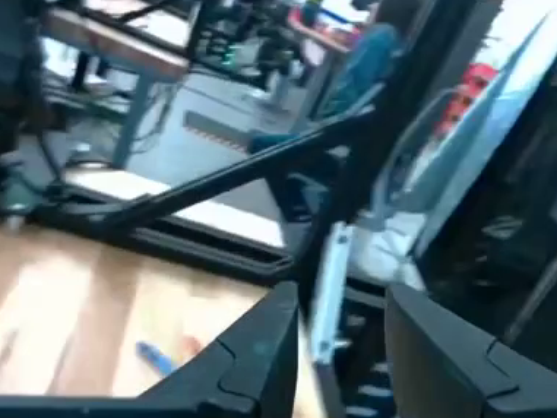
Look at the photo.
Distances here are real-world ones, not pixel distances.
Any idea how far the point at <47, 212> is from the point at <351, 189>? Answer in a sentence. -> The distance is about 317 millimeters.
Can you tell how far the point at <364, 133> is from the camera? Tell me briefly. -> About 492 millimeters from the camera.
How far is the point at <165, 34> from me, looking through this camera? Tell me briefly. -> About 1648 millimeters from the camera.
